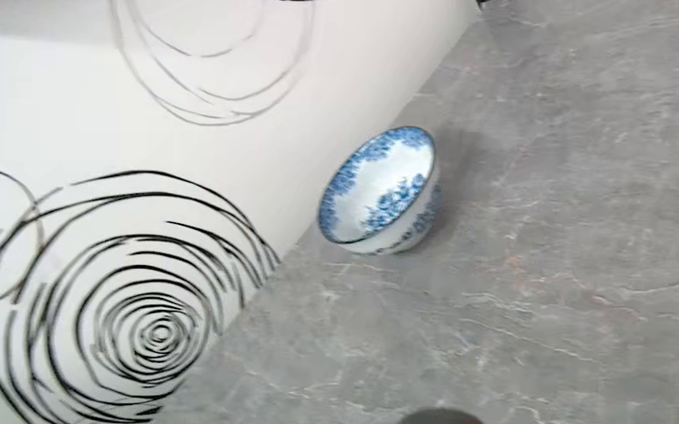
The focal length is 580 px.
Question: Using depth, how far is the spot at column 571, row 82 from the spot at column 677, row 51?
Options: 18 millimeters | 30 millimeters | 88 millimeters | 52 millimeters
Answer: 88 millimeters

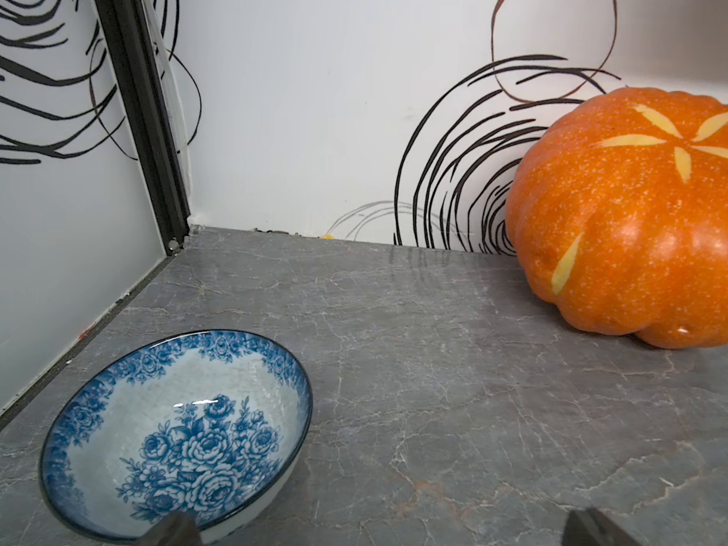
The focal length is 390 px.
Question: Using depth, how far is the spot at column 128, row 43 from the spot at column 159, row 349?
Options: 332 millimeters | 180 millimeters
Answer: 332 millimeters

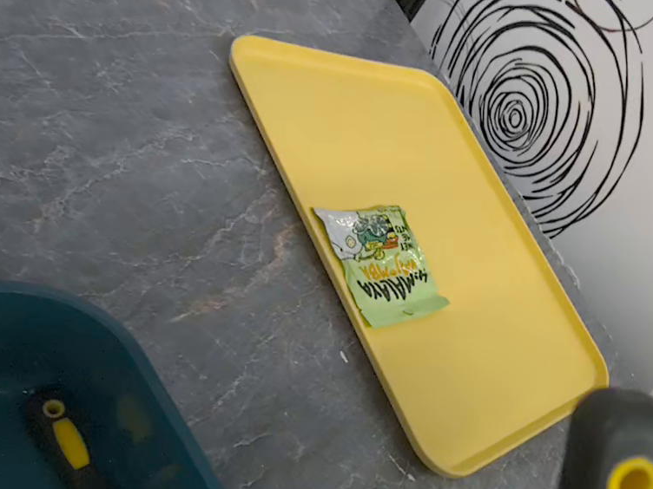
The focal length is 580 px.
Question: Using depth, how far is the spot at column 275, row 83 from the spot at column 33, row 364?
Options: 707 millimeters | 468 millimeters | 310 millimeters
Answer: 310 millimeters

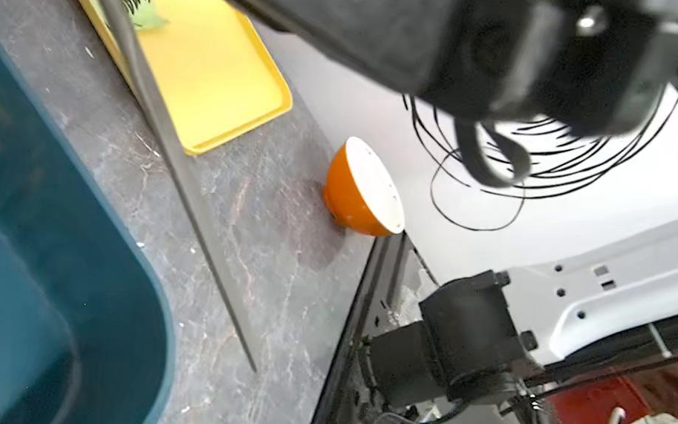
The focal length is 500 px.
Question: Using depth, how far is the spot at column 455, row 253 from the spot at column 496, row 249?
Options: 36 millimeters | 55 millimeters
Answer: 55 millimeters

